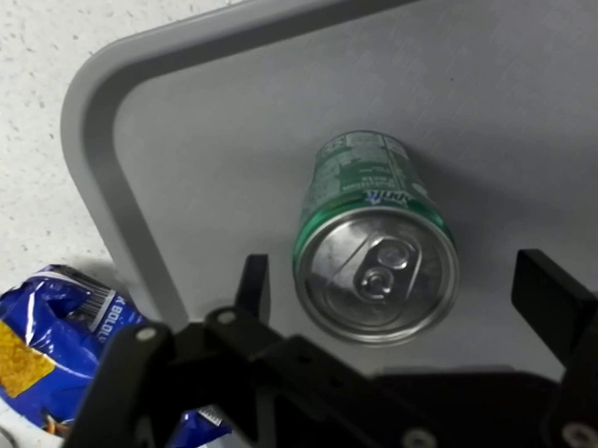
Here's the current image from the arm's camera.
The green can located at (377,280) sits 14.9 cm from the camera.
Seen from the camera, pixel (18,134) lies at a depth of 24.9 cm.
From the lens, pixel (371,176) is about 16.0 cm away.
